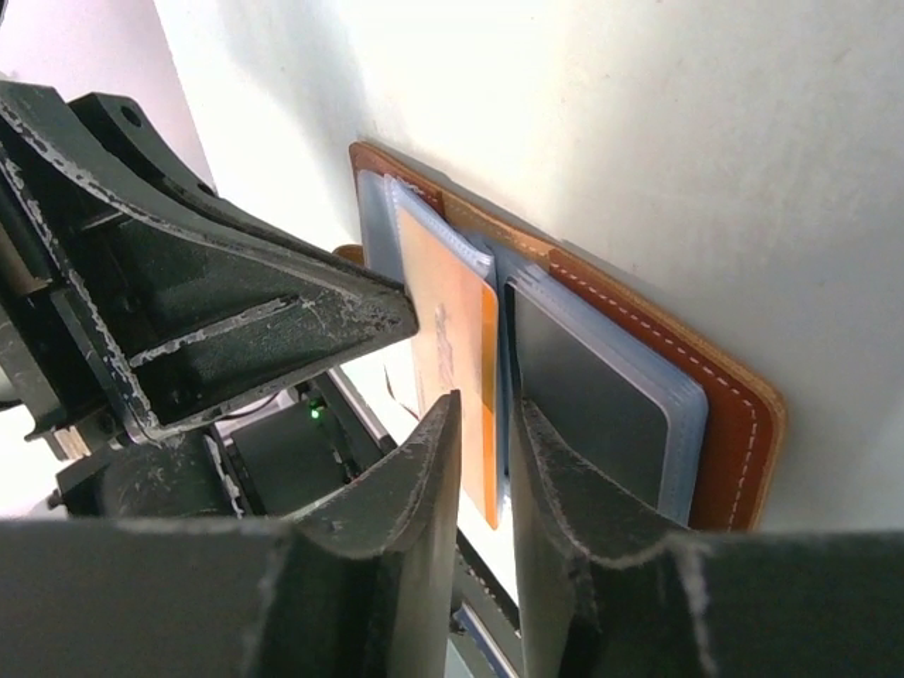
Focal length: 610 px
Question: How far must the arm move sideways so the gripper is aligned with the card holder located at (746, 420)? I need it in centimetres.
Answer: 4 centimetres right.

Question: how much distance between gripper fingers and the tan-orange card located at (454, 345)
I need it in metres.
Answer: About 0.03 metres.

